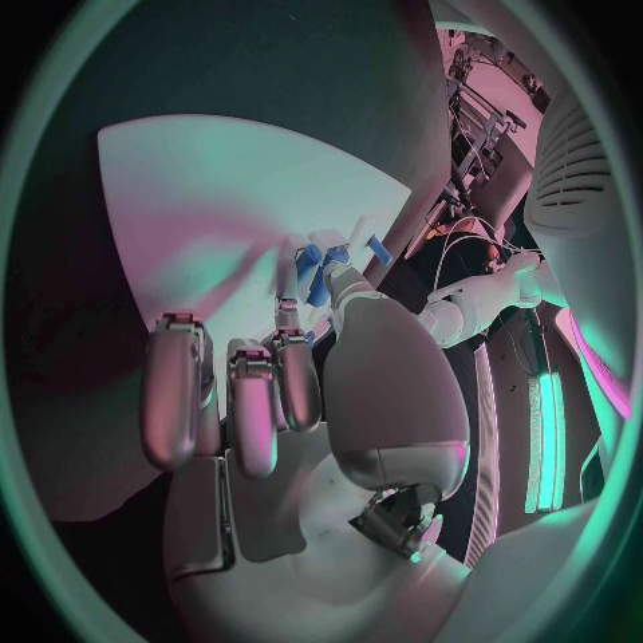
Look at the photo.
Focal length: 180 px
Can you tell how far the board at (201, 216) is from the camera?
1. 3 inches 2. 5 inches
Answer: 1
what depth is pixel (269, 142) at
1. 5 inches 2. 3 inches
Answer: 2
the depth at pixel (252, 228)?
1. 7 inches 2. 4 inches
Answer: 2
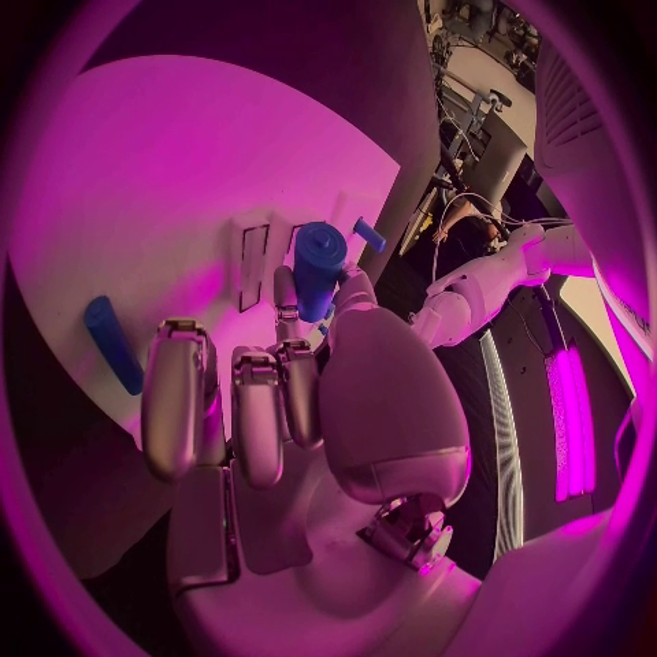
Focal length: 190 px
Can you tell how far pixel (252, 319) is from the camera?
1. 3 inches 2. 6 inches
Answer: 2
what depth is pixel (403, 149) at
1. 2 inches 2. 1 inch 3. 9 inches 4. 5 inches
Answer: 3
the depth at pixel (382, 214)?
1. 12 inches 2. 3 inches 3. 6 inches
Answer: 1
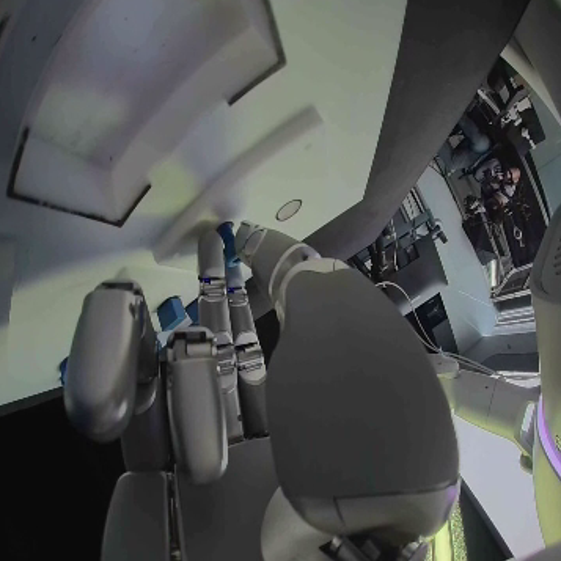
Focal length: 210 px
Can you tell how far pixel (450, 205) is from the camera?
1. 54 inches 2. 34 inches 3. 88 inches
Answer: 3
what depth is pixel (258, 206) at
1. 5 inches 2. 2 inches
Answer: 1
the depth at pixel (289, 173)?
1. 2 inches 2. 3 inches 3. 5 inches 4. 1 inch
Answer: 3
